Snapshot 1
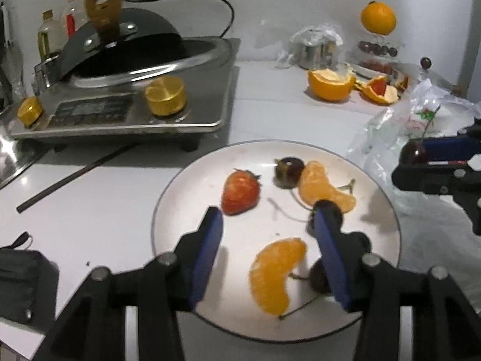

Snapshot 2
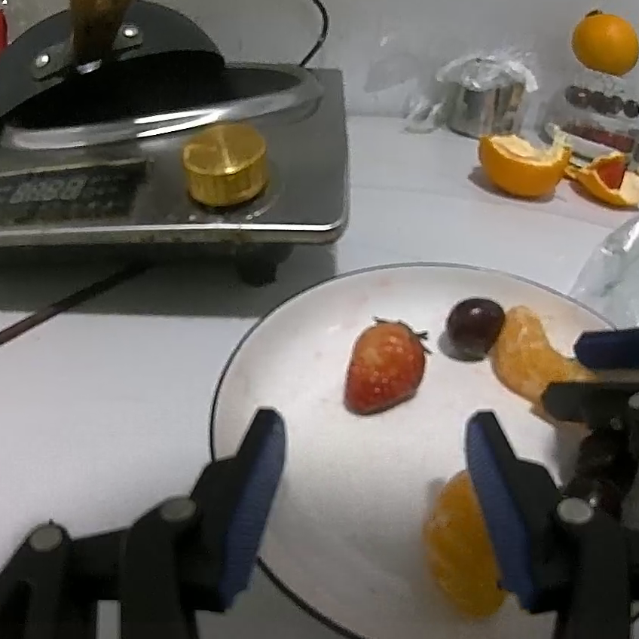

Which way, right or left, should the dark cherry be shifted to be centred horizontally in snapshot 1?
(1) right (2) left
(2)
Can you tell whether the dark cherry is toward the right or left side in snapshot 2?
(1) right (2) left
(1)
